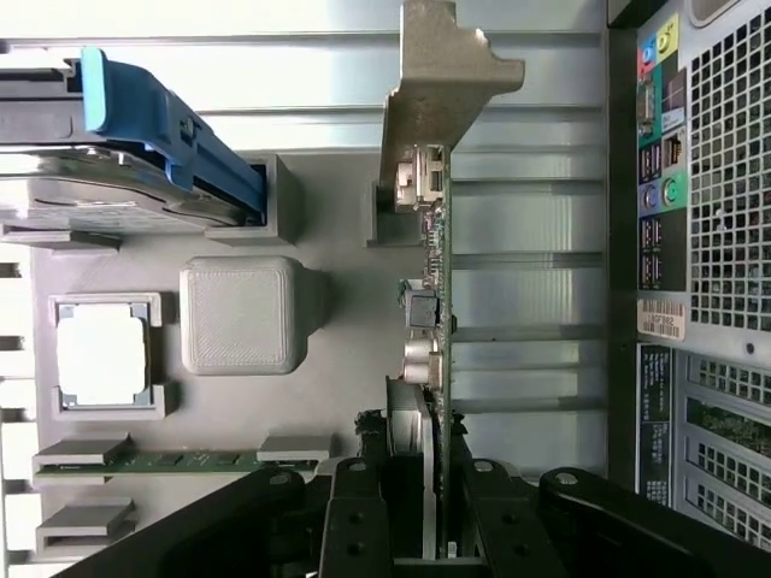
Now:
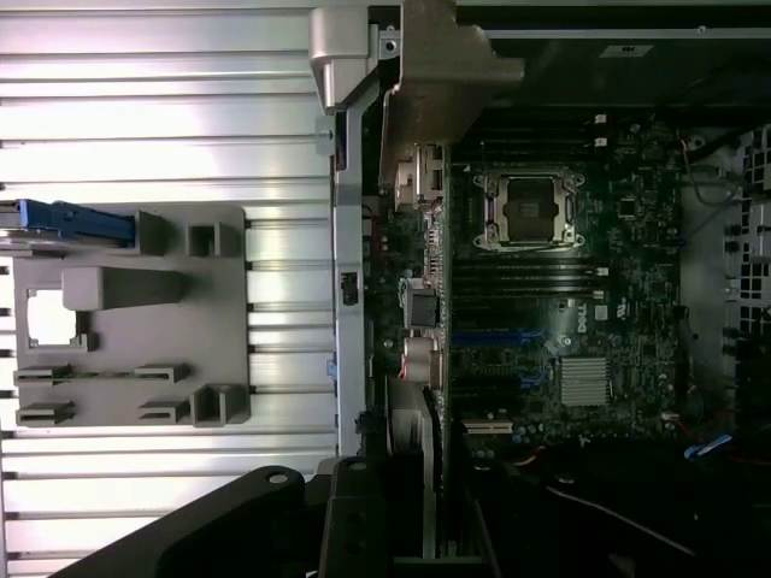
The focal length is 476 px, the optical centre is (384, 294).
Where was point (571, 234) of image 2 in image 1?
out of view
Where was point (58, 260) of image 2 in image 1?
[111, 252]
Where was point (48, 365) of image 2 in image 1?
[94, 440]
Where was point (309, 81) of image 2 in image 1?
out of view
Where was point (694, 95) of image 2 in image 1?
out of view
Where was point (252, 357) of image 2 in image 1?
hidden
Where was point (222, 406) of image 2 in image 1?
hidden
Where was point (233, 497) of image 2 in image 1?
on the gripper
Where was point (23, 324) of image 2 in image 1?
[49, 368]
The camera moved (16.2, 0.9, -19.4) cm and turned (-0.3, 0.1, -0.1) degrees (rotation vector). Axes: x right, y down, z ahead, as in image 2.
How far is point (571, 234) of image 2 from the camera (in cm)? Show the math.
Same point in image 1: out of view, so can't triangulate
Estimated depth ≈ 43.2 cm
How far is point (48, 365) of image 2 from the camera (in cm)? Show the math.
Same point in image 1: (94, 440)
Lens distortion: small
Corrected for the turn = (94, 440) rotated by (0.3, -0.1, 0.1) degrees = (93, 437)
Disparity in y = 437 − 365 = 72 px
Pixels from centre = 437 − 294 = 143 px
Depth = (focal length × move down − pixels from centre × move ahead) ÷ disparity = (476 × 0.9 − 143 × (-19.4)) ÷ 72 = (428.4 − (-2774.2)) ÷ 72 = 3202.6 ÷ 72 = 44.5 cm
